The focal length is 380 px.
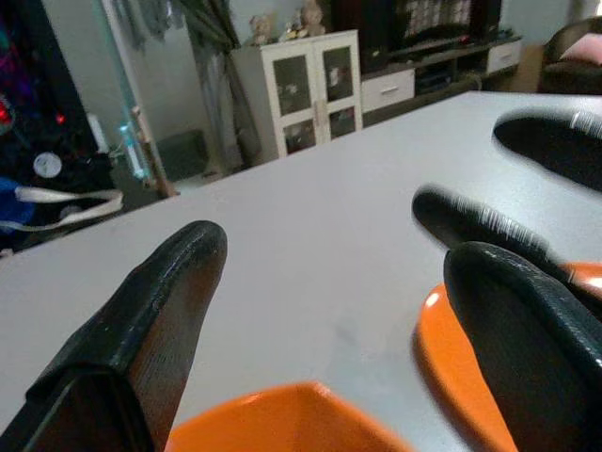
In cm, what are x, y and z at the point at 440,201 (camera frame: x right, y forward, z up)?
(5.4, 15.6, 1.1)

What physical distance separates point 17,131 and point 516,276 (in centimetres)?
95.7

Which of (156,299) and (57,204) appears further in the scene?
(57,204)

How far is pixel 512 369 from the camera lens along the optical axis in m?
0.077

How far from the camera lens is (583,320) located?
0.063 metres

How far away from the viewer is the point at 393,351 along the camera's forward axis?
283mm

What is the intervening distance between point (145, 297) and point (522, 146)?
172mm

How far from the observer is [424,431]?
0.744 feet

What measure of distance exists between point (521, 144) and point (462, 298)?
11.2 centimetres

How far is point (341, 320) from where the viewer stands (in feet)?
1.048

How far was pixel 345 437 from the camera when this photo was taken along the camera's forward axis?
0.596 feet

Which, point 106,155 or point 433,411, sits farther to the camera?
point 106,155

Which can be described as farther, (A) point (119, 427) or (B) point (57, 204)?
(B) point (57, 204)

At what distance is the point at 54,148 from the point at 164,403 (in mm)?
880

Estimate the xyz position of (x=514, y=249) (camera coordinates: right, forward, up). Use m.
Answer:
(0.076, 0.141, -0.008)

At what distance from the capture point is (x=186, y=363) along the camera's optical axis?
0.082 metres

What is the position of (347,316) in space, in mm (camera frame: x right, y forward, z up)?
(33, 322, -75)

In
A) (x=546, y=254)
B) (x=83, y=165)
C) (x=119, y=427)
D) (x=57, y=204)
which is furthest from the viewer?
(x=83, y=165)

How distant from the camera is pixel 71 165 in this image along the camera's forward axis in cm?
78.7

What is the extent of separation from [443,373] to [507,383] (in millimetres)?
183

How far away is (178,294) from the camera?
0.242 ft

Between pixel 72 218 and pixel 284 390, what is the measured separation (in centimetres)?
57.8

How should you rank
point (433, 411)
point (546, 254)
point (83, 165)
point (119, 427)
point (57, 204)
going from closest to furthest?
point (119, 427) → point (546, 254) → point (433, 411) → point (57, 204) → point (83, 165)
